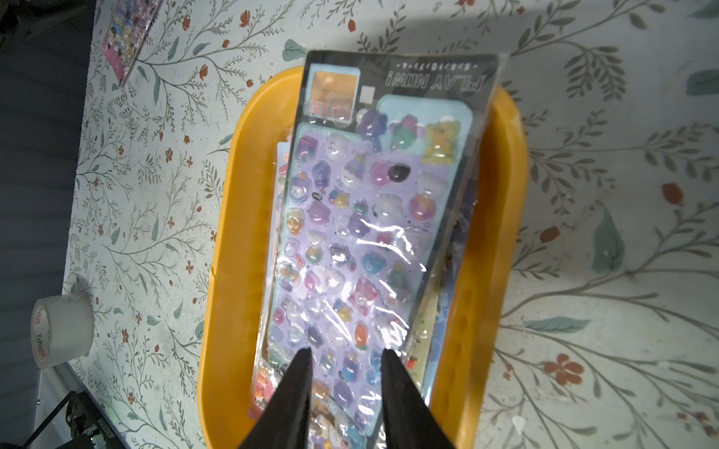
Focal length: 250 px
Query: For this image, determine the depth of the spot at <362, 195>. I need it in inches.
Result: 5.0
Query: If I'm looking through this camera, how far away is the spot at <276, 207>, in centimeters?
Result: 18.3
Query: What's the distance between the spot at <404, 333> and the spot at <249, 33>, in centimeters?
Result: 29.1
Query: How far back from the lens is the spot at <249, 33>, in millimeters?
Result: 253
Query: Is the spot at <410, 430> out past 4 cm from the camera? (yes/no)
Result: yes
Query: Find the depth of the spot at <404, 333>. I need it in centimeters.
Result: 11.9
